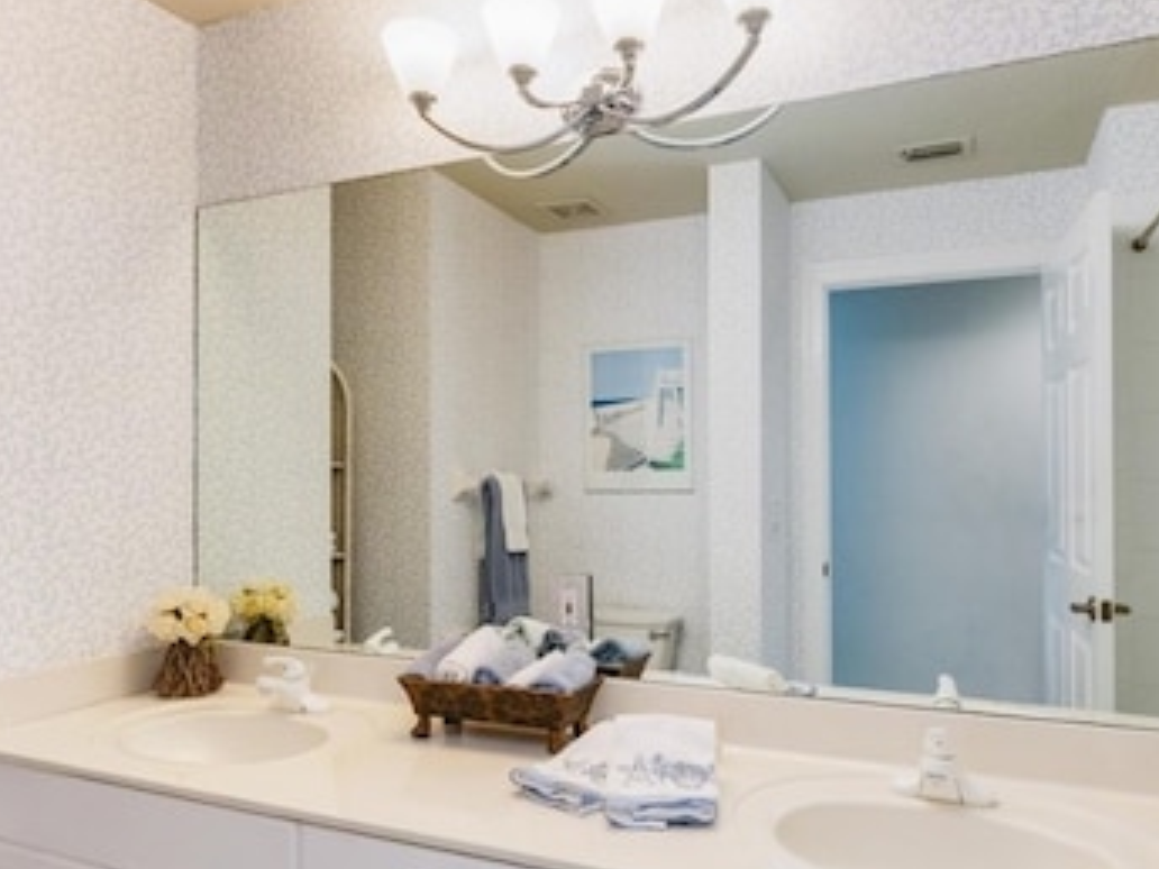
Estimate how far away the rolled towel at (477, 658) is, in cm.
159.3
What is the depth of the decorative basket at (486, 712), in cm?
151.5
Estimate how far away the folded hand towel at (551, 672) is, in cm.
155.6
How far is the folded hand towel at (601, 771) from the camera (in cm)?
126.8
